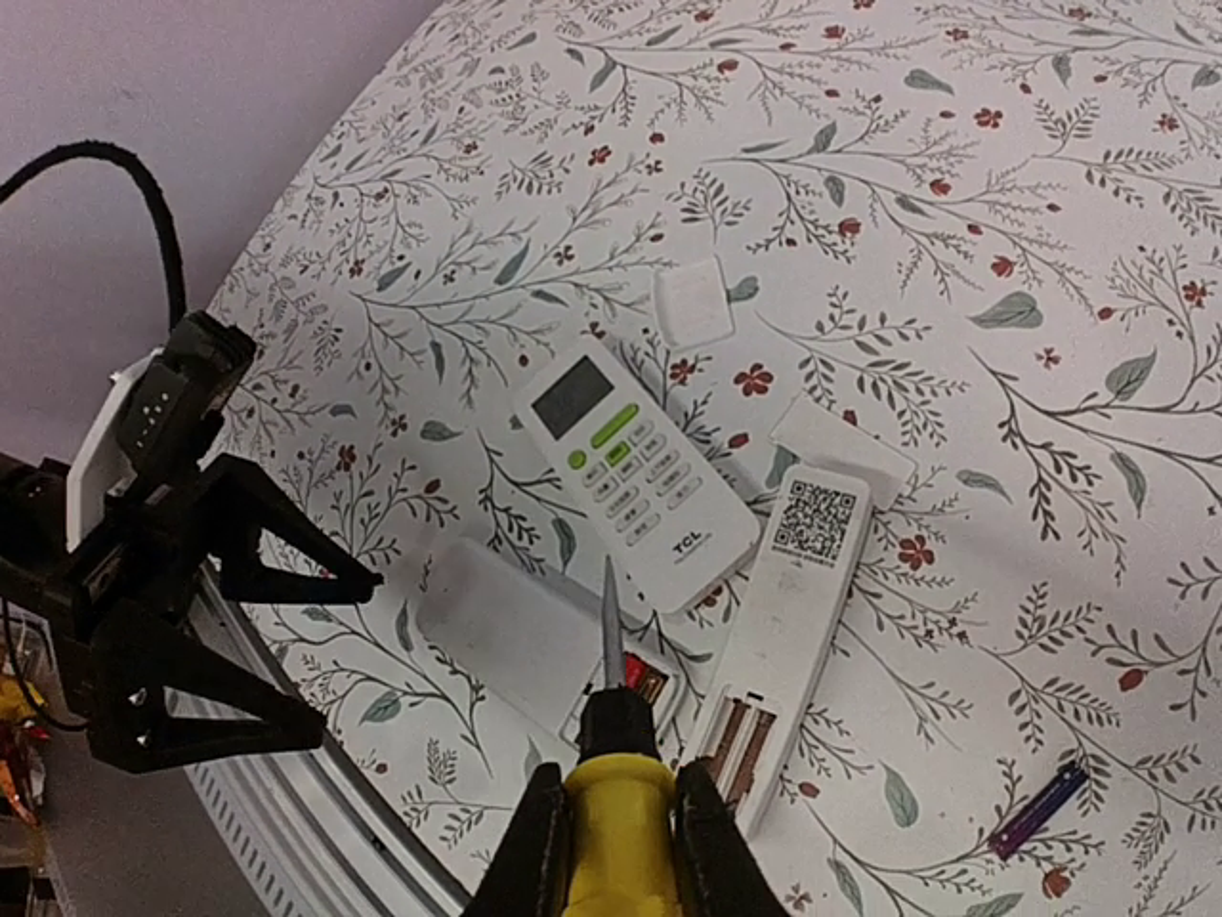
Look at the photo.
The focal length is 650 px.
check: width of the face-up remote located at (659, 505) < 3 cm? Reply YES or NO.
NO
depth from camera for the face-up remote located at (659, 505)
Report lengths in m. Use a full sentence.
Along the camera's viewing axis, the face-up remote located at (659, 505) is 0.269 m out.
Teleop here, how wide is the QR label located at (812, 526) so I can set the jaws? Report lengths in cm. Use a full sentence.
The QR label located at (812, 526) has a width of 2.5 cm.
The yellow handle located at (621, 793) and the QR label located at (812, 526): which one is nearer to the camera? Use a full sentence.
Comparing the yellow handle located at (621, 793) and the QR label located at (812, 526), the smaller distance from the camera belongs to the yellow handle.
